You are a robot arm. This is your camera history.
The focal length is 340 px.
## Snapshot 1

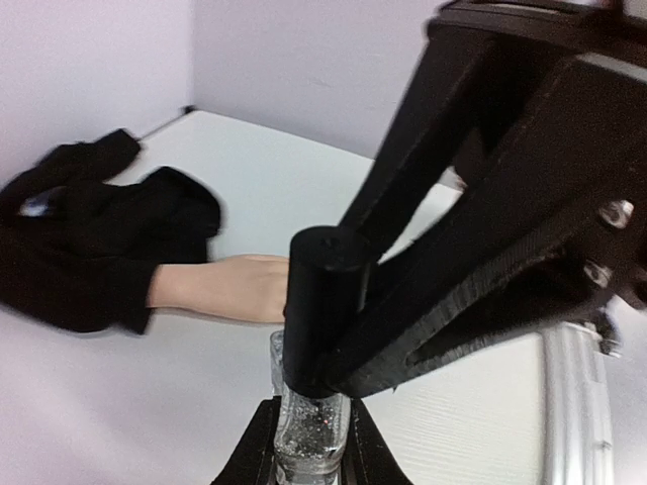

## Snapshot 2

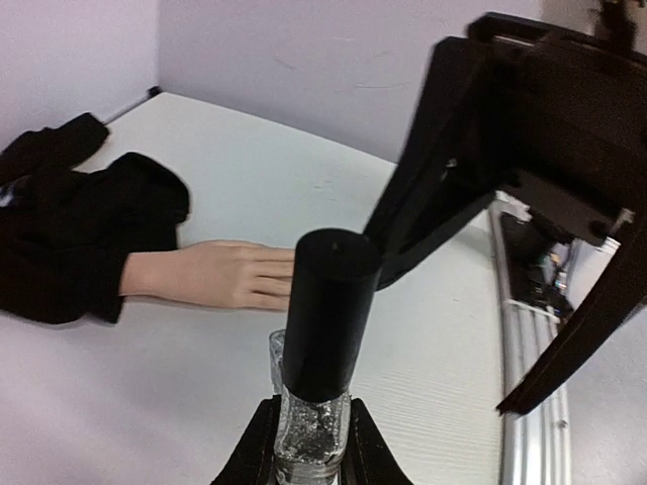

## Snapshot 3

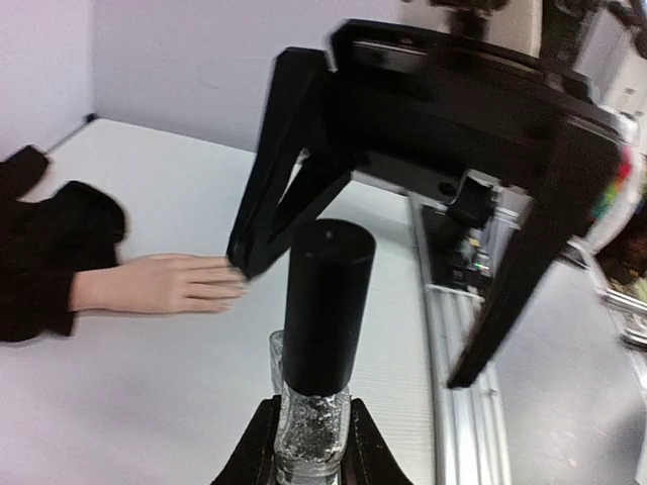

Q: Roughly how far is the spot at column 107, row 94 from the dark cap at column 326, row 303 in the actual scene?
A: About 82.1 cm
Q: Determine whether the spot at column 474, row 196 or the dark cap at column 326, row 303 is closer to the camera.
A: The dark cap at column 326, row 303
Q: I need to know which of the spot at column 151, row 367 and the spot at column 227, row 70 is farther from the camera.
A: The spot at column 227, row 70
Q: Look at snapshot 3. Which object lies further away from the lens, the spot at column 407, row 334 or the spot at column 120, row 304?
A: The spot at column 407, row 334
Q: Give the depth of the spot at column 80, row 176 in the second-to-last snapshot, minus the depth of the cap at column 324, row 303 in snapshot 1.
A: 30.8 cm
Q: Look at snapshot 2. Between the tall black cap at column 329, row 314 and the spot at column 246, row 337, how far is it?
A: About 28.5 cm
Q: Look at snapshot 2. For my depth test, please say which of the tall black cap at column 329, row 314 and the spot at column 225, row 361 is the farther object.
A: The spot at column 225, row 361
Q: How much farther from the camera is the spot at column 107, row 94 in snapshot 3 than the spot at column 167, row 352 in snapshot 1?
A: 35.1 cm
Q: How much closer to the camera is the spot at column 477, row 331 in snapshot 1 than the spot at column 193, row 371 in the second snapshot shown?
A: 22.2 cm
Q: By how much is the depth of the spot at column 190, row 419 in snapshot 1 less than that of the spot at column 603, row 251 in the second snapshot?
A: 33.4 cm
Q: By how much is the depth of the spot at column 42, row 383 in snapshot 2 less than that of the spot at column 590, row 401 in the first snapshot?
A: 4.4 cm
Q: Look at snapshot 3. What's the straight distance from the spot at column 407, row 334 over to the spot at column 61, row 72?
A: About 78.8 cm
